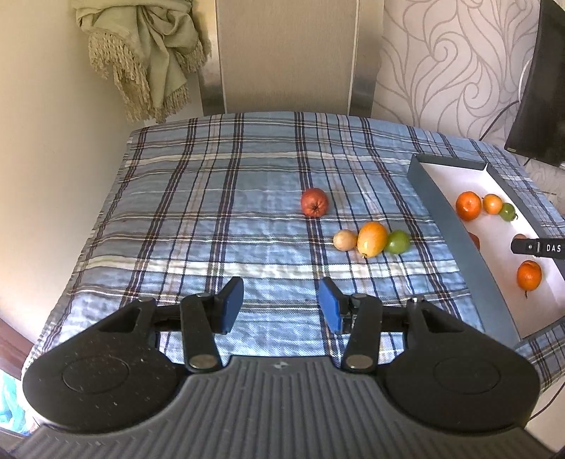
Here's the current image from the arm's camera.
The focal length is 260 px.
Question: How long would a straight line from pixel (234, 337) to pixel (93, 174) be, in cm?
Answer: 41.2

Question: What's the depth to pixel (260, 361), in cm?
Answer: 6.1

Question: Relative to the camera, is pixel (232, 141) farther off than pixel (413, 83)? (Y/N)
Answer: N

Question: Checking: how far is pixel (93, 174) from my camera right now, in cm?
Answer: 39.7

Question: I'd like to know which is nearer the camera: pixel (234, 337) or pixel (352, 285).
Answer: pixel (234, 337)

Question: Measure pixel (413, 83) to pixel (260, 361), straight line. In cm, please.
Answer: 69.7

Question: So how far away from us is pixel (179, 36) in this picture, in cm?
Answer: 37.9

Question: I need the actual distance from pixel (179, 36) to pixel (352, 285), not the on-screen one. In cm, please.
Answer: 50.4

